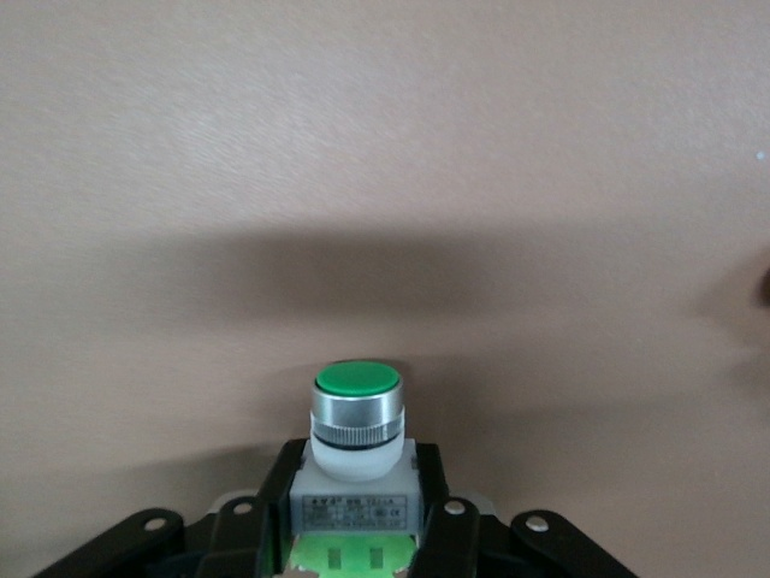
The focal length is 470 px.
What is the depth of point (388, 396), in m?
0.13
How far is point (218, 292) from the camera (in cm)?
14.3
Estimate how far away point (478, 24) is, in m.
0.14
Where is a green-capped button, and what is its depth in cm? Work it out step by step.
Pixel: (349, 378)
Edge pixels: (317, 379), (400, 379)
Apparent span = 400 - 317 = 83 px
True span ≈ 2.4 cm
Depth = focal length × true span / apparent span = 470 × 2.4 / 83 = 13.6 cm
